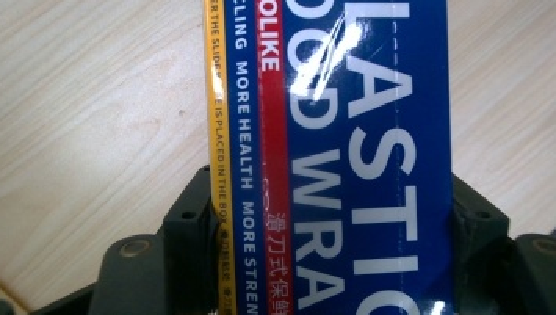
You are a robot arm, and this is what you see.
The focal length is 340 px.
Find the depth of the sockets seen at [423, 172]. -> No sockets in this image.
